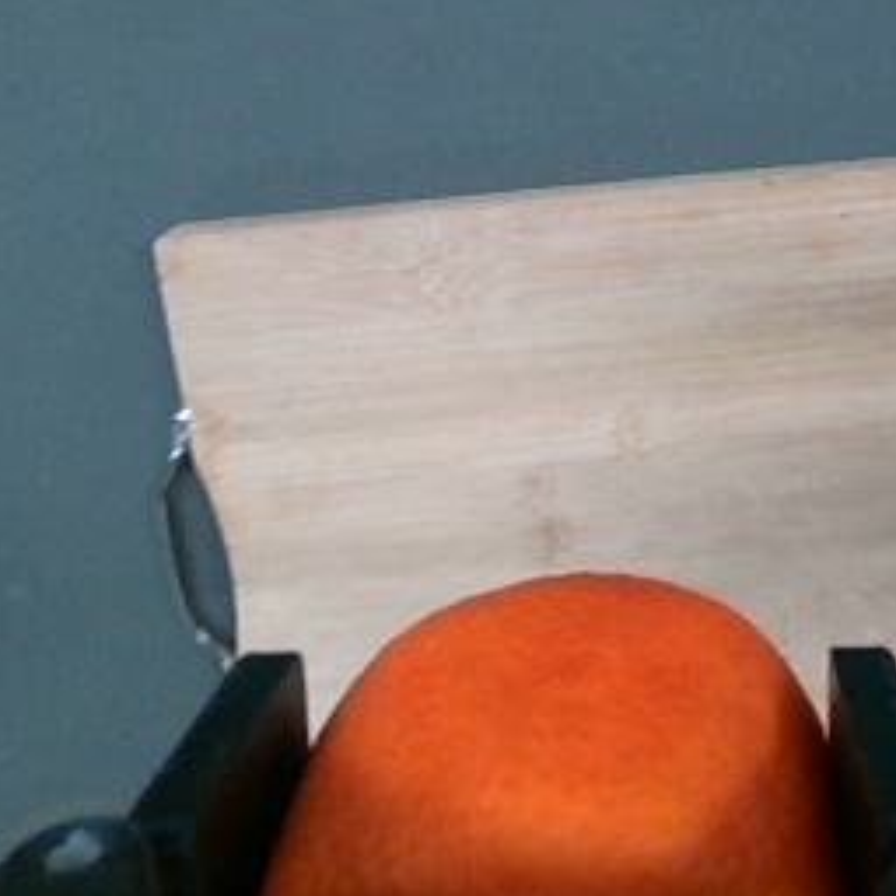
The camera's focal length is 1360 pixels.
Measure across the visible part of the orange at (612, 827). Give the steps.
Actual span ≈ 5.3 cm
Opposite edges: (288, 827), (831, 827)
Span in pixels = 831 - 288 = 543 px
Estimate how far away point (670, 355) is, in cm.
45.1
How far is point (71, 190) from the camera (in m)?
0.455
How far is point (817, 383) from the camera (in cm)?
45.3
